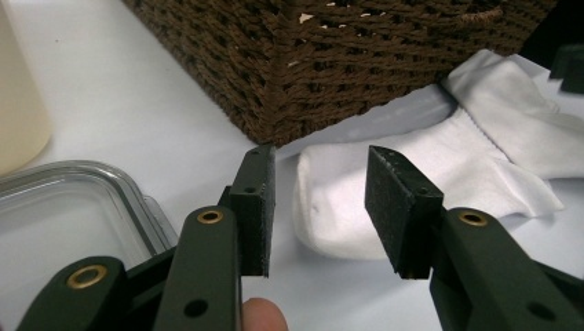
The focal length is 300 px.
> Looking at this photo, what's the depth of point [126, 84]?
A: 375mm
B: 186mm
B
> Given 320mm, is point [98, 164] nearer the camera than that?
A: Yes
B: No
A
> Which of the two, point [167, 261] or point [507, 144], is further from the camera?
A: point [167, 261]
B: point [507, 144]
B
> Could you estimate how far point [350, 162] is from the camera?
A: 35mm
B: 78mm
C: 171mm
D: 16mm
C
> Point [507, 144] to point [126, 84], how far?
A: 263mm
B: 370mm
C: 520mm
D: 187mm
A
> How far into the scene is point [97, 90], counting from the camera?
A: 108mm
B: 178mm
B
